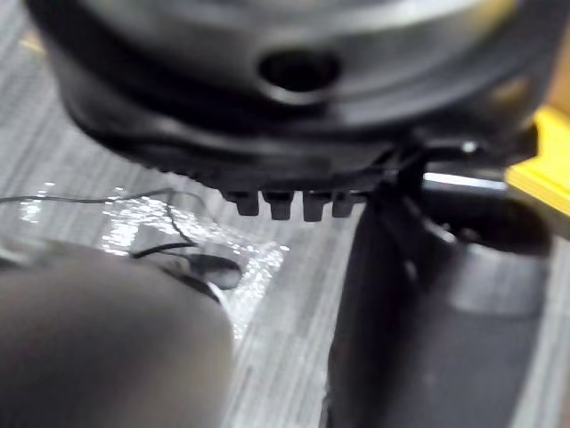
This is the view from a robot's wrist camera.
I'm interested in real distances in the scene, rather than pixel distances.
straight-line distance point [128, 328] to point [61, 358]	1.0 in
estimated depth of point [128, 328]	3.9 in
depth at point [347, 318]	2.6 in
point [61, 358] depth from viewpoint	3.0 in
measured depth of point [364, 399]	2.4 in
